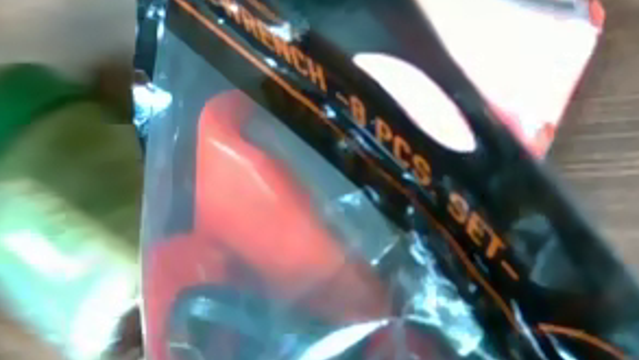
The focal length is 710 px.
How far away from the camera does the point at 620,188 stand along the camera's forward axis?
186 mm

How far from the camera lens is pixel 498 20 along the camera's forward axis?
16.1cm

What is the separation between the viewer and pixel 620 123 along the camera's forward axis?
0.181 m

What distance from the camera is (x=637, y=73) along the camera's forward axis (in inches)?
6.95

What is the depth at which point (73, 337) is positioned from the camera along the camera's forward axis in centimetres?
19.2

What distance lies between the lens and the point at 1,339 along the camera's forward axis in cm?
32.2

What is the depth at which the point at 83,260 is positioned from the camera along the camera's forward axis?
183mm

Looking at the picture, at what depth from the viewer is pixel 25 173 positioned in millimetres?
189

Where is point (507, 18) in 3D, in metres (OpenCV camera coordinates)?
(0.038, -0.034, 0.161)

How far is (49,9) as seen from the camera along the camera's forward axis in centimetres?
24.1

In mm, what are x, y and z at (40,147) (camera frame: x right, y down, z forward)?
(-79, -10, 192)
